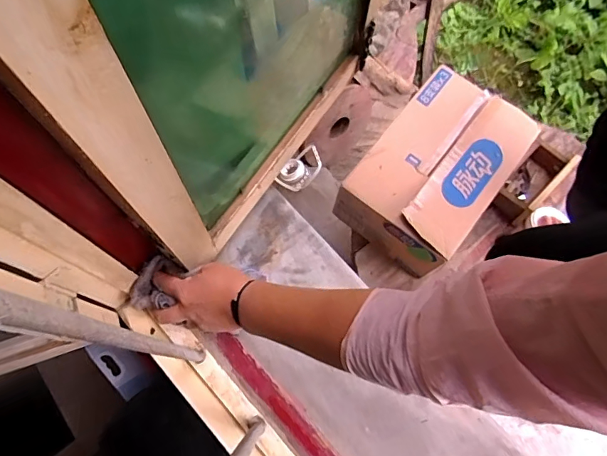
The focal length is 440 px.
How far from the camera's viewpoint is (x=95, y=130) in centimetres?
26.1

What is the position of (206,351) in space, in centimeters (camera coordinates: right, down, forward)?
(-12.5, 15.8, 56.0)

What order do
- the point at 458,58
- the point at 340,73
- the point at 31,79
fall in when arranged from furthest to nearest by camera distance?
the point at 458,58 → the point at 340,73 → the point at 31,79

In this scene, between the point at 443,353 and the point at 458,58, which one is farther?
the point at 458,58

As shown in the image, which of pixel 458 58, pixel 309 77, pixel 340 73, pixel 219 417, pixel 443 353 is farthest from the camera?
pixel 458 58

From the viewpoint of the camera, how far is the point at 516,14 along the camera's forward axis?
7.112ft

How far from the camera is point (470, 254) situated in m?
1.104

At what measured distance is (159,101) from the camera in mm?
954

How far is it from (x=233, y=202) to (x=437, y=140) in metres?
0.597

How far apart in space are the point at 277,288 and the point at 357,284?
221 millimetres

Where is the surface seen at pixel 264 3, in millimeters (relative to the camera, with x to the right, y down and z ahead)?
(-90, -514, 1003)

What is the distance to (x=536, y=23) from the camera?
2153 mm

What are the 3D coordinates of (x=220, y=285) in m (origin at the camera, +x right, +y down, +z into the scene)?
(-0.095, 0.065, 0.498)

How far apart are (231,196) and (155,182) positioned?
217mm

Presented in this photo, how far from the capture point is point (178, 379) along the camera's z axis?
22.02 inches

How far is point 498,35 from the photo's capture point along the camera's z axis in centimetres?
214.7

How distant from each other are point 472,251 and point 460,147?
0.917 ft

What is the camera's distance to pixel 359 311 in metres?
0.386

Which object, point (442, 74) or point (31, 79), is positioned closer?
point (31, 79)

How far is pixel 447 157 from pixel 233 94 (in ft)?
1.707

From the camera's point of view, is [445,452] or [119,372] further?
[119,372]

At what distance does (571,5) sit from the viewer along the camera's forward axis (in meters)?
2.122

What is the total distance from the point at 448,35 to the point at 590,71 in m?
0.724
